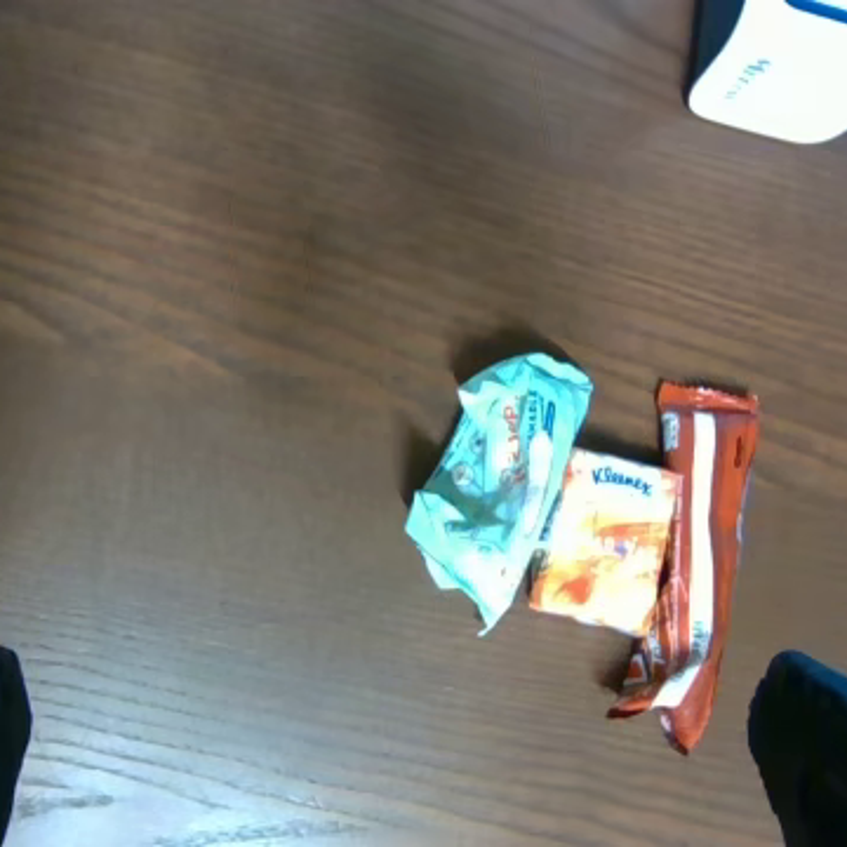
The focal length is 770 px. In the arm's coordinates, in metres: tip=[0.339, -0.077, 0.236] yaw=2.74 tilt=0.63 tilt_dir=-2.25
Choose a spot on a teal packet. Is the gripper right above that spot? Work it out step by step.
Teal packet: pixel (481, 507)
Spot straight below the gripper: (269, 583)
Gap right in the image ≈ 0.083 m
Gap up in the image ≈ 0.033 m
Image right, in the arm's axes = (cos(yaw), sin(yaw)) = (cos(2.74), sin(2.74)) = (-0.920, 0.391)
Image up, in the arm's axes = (-sin(yaw), cos(yaw)) = (-0.391, -0.920)
Move = gap right * image right + gap up * image up = 0.083 * (-0.920, 0.391) + 0.033 * (-0.391, -0.920) = (-0.089, 0.002) m
Target = tip + move = (0.339, -0.077) + (-0.089, 0.002) = (0.250, -0.075) m
Distance to move = sqrt((-0.089)^2 + 0.002^2) = 0.089 m
Lined up (within 0.02 m)? 0.089 >= 0.02, so no
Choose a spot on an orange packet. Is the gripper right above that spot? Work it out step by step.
Orange packet: pixel (711, 419)
Spot straight below the gripper: (269, 583)
Gap right in the image ≈ 0.201 m
Gap up in the image ≈ 0.077 m
Image right, in the arm's axes = (cos(yaw), sin(yaw)) = (cos(2.74), sin(2.74)) = (-0.920, 0.391)
Image up, in the arm's axes = (-sin(yaw), cos(yaw)) = (-0.391, -0.920)
Move = gap right * image right + gap up * image up = 0.201 * (-0.920, 0.391) + 0.077 * (-0.391, -0.920) = (-0.215, 0.008) m
Target = tip + move = (0.339, -0.077) + (-0.215, 0.008) = (0.124, -0.069) m
Distance to move = sqrt((-0.215)^2 + 0.008^2) = 0.215 m
Lined up (within 0.02 m)? 0.215 >= 0.02, so no
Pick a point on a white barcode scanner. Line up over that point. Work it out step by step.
White barcode scanner: pixel (798, 59)
Spot straight below the gripper: (269, 583)
Gap right in the image ≈ 0.225 m
Gap up in the image ≈ 0.237 m
Image right, in the arm's axes = (cos(yaw), sin(yaw)) = (cos(2.74), sin(2.74)) = (-0.920, 0.391)
Image up, in the arm's axes = (-sin(yaw), cos(yaw)) = (-0.391, -0.920)
Move = gap right * image right + gap up * image up = 0.225 * (-0.920, 0.391) + 0.237 * (-0.391, -0.920) = (-0.300, -0.130) m
Target = tip + move = (0.339, -0.077) + (-0.300, -0.130) = (0.039, -0.207) m
Distance to move = sqrt((-0.300)^2 + (-0.130)^2) = 0.327 m
Lined up already (within 0.02 m)? 0.327 >= 0.02, so no
